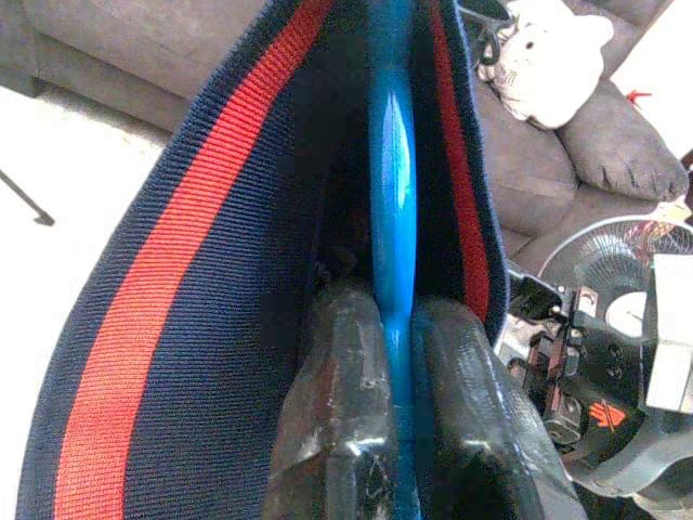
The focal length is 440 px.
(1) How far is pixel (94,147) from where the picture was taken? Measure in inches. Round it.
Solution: Maybe 43 in.
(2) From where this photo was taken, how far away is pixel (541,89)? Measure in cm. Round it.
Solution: Estimated at 74 cm.
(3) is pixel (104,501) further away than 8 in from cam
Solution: Nope
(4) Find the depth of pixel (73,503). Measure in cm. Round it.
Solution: Its depth is about 9 cm.
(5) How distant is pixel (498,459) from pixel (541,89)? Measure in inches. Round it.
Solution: Around 32 in.
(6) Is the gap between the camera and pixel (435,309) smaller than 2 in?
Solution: Nope
